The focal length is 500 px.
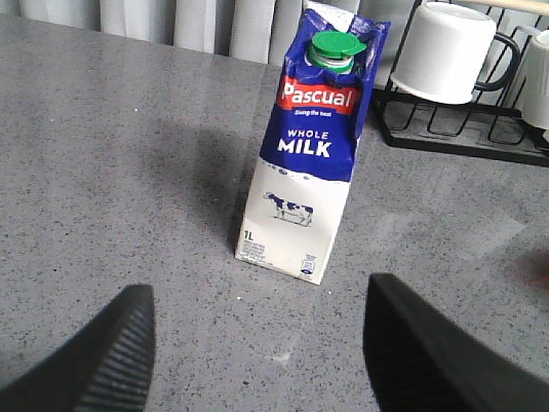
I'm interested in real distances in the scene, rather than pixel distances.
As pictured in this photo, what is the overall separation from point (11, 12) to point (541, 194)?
0.764m

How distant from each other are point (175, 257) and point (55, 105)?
265mm

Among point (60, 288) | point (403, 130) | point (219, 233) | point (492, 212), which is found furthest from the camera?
point (403, 130)

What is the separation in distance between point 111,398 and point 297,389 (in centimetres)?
27.8

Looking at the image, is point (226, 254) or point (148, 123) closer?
point (226, 254)

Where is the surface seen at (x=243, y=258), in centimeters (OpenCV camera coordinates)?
(-2.6, 4.4, 42.3)

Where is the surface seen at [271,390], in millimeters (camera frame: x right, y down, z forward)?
(-2, 122, 341)

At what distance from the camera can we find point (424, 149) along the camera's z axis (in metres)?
0.638

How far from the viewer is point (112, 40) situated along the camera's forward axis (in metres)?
0.715

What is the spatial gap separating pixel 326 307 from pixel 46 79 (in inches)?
17.12

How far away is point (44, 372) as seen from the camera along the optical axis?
80 millimetres

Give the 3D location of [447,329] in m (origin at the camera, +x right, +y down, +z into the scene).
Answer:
(0.030, 0.021, 0.089)

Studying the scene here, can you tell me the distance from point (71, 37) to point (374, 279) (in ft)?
2.323

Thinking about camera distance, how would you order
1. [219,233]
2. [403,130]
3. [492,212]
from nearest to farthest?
[219,233] → [492,212] → [403,130]

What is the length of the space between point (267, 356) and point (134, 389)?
0.271m

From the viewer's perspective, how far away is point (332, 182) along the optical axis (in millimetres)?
356

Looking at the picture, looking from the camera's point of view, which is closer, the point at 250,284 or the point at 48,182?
the point at 250,284

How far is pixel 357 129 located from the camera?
0.342 meters

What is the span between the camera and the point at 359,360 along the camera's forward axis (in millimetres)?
372

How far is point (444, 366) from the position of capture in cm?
7.9

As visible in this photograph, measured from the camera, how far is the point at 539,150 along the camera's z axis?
2.212ft

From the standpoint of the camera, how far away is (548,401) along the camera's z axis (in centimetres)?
7.0

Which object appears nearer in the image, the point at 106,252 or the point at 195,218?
the point at 106,252
